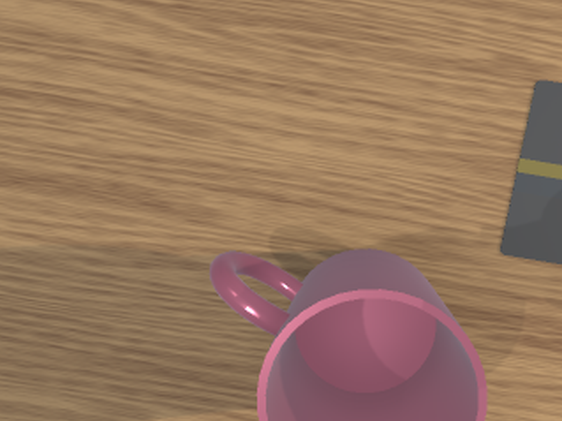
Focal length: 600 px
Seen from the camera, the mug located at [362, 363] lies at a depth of 30.0 centimetres.
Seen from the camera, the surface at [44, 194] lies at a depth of 31.8 centimetres.
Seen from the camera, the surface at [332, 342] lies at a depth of 30.2 centimetres.
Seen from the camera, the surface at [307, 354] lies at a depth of 30.3 centimetres.
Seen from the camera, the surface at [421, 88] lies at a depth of 29.3 centimetres.
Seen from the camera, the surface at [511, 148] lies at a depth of 28.9 centimetres.
